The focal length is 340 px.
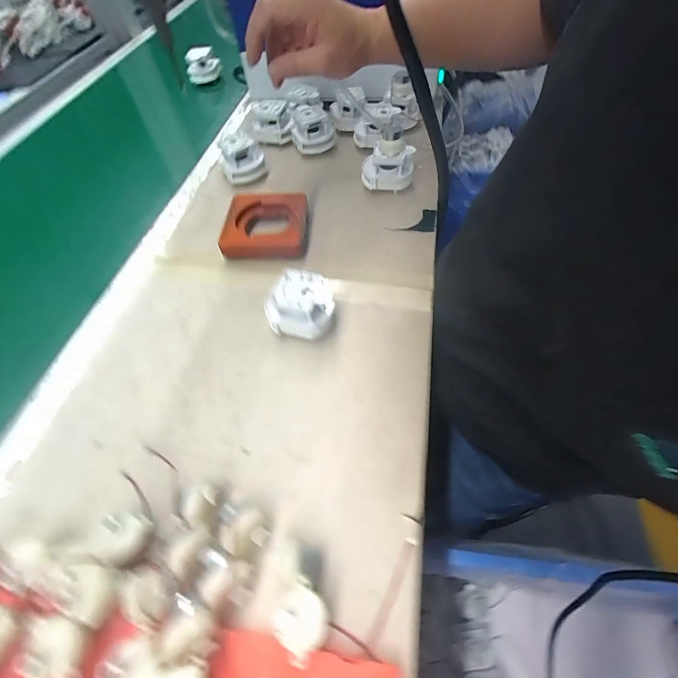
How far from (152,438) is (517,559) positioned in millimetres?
413

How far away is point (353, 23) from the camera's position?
35.7cm

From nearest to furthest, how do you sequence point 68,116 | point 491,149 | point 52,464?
point 52,464 → point 68,116 → point 491,149

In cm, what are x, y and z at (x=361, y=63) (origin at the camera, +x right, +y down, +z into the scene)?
(2.6, -31.3, 38.6)

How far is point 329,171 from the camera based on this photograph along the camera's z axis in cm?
52.6

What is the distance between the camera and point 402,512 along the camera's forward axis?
0.27m

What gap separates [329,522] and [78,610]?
0.17m

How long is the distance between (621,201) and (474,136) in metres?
0.98

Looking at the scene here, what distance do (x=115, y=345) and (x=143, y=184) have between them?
99.5 centimetres

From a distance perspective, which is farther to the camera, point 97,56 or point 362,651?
point 97,56

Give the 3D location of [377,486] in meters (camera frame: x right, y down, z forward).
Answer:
(0.031, 0.121, 0.278)

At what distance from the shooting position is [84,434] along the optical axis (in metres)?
0.32

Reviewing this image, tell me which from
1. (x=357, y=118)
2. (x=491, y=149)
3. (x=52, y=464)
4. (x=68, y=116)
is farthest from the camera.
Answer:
(x=491, y=149)

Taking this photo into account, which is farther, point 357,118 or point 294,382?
point 357,118

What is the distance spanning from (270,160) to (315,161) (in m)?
0.07

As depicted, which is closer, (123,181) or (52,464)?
(52,464)

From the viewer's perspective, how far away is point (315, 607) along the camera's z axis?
221 millimetres

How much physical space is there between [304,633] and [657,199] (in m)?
0.37

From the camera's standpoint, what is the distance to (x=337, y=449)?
0.976 feet

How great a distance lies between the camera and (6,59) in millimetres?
763

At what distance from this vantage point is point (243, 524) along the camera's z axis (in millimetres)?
247

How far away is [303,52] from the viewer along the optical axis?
0.36 meters

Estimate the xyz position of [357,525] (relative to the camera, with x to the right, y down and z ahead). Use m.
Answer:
(0.014, 0.145, 0.263)
